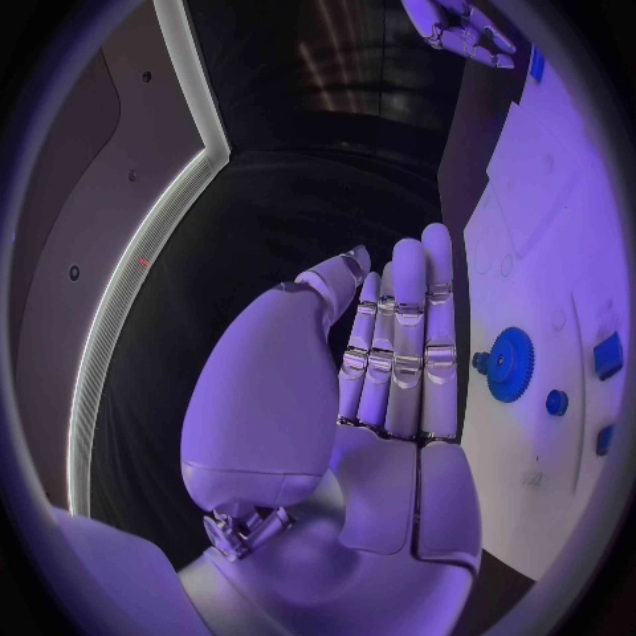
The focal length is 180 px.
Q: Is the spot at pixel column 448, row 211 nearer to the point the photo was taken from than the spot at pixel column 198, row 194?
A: Yes
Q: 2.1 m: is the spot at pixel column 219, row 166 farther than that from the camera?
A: No
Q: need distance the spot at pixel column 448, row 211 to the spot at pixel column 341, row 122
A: 0.883 m
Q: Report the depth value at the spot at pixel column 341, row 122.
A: 0.819 m
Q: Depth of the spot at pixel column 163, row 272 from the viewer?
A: 0.837 m
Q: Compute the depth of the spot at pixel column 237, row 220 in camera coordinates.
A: 0.861 m
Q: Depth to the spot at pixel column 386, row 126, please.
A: 0.739 m
